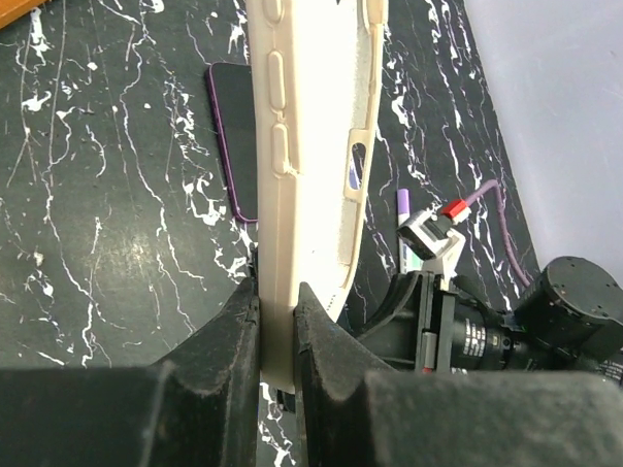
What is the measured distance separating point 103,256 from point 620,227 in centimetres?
67.9

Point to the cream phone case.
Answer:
[309, 108]

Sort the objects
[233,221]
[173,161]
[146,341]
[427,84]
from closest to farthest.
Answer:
[146,341] → [173,161] → [233,221] → [427,84]

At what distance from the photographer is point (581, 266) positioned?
34.8cm

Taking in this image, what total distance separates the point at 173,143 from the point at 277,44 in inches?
11.39

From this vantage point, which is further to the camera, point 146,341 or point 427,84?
point 427,84

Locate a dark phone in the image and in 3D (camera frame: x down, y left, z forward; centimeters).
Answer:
(231, 139), at (-8.3, 7.1, 39.0)

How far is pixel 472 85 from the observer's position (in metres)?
0.69

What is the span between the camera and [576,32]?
2.153 ft

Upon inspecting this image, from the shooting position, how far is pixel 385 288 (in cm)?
48.1

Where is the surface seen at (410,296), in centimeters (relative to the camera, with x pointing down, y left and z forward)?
(5.1, -7.9, 36.5)

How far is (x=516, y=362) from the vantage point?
0.37m

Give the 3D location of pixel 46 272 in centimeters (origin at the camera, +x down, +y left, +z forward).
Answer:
(2.6, 17.6, 28.4)

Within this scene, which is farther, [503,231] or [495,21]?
[495,21]

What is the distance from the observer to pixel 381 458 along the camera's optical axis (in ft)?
0.11

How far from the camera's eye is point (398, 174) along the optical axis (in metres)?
0.53

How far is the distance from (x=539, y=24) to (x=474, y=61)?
0.10m

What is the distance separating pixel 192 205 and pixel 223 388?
0.32m

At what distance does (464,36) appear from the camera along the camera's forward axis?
2.304 feet
